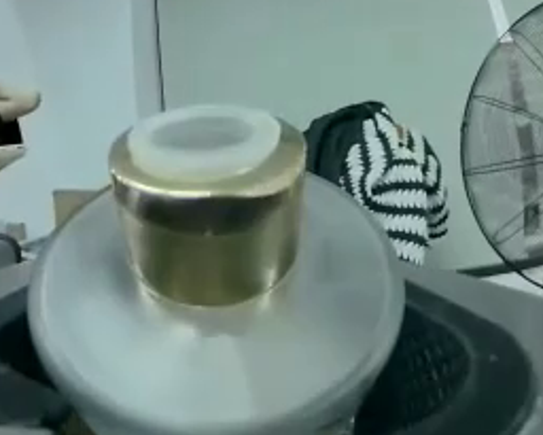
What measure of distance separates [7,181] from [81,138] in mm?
796

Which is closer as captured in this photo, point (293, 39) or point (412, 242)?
point (412, 242)

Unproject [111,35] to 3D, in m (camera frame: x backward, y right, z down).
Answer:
(-1.302, -0.823, -0.893)

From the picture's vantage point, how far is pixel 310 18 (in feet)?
4.157

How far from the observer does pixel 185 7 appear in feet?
4.509

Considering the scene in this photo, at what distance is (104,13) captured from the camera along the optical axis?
1.280 m

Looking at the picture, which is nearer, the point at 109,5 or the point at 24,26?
the point at 109,5

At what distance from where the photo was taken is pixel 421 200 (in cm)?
79.7

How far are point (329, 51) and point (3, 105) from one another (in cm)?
128.0

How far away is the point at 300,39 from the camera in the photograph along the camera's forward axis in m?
1.306

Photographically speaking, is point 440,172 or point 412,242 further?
point 440,172

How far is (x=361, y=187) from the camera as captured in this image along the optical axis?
2.592 feet

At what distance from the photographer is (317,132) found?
2.977ft

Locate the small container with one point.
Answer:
(215, 287)

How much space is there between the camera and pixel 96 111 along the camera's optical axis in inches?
56.07

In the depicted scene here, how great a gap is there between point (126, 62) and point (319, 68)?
0.953 m

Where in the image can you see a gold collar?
(206, 215)

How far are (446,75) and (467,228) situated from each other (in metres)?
0.666

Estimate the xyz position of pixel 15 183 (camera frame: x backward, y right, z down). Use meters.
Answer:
(-1.691, -1.624, -0.102)
